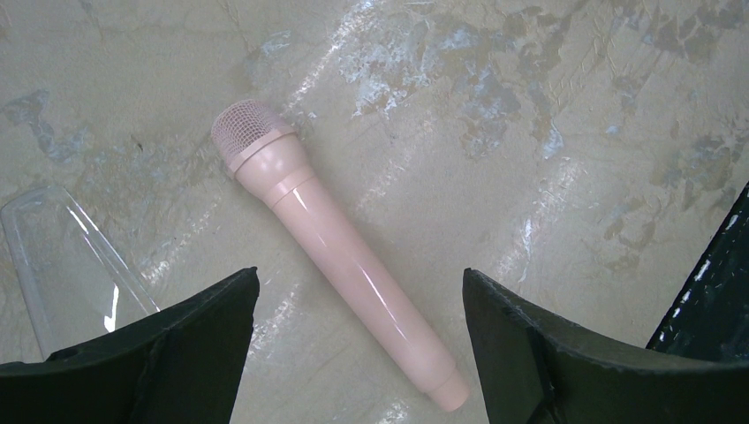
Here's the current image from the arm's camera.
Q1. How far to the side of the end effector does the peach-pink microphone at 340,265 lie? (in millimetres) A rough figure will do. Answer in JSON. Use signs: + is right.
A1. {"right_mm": -16}

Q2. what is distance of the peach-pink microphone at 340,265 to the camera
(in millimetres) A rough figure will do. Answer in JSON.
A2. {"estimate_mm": 233}

